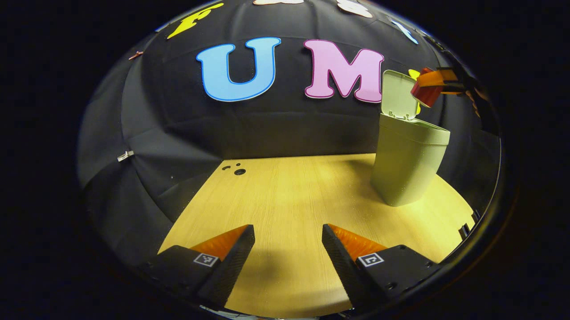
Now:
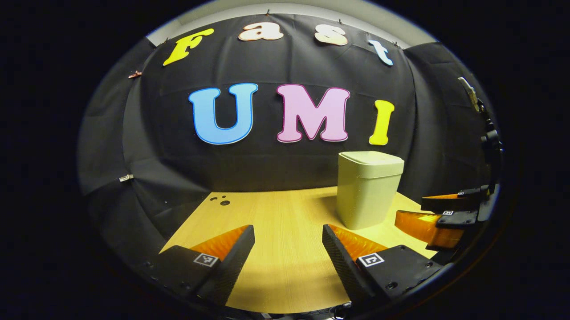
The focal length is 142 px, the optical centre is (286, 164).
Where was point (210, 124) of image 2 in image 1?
[223, 80]
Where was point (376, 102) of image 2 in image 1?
[410, 71]
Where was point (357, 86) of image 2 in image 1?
[389, 52]
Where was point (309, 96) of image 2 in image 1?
[341, 53]
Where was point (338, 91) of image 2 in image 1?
[371, 53]
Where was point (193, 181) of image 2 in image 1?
[202, 149]
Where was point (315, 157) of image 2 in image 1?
[347, 117]
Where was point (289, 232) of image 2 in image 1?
[322, 207]
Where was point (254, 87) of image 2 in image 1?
[277, 40]
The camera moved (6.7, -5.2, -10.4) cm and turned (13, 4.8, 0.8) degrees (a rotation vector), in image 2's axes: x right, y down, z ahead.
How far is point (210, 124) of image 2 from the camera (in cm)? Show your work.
In image 1: (223, 80)
Lens distortion: too large to triangulate
Estimated depth ~ 57.0 cm
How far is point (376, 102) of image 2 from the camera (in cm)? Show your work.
In image 1: (410, 71)
Lens distortion: too large to triangulate
Estimated depth ~ 60.6 cm
